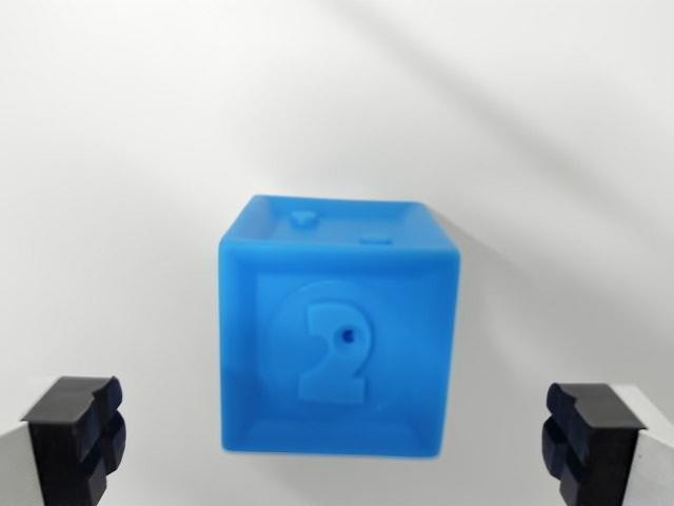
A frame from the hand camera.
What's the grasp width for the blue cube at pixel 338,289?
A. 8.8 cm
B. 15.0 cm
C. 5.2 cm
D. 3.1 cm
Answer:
C
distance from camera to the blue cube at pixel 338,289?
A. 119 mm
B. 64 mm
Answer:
A
